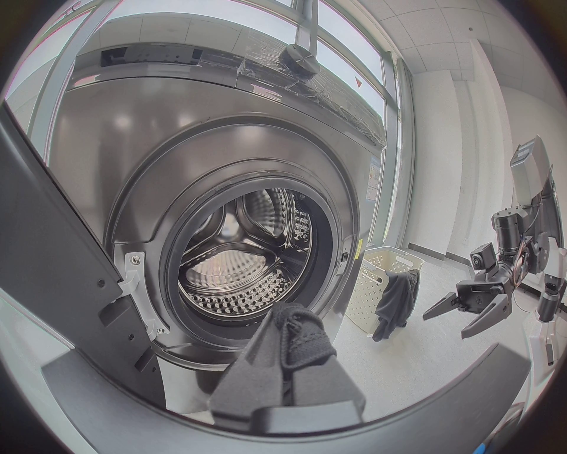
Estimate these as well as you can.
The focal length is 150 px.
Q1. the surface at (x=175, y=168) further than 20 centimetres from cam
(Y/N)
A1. N

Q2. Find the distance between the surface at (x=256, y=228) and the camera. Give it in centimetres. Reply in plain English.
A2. It's about 52.4 centimetres away.

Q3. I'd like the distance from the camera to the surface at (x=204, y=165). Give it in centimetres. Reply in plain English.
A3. Looks like 14.8 centimetres.

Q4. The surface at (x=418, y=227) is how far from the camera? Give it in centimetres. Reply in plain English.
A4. 170.2 centimetres.

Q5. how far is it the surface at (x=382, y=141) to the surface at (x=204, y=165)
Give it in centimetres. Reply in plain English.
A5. It's about 38.6 centimetres.

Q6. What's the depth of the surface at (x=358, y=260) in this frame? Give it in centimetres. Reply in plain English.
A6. Roughly 38.5 centimetres from the viewpoint.

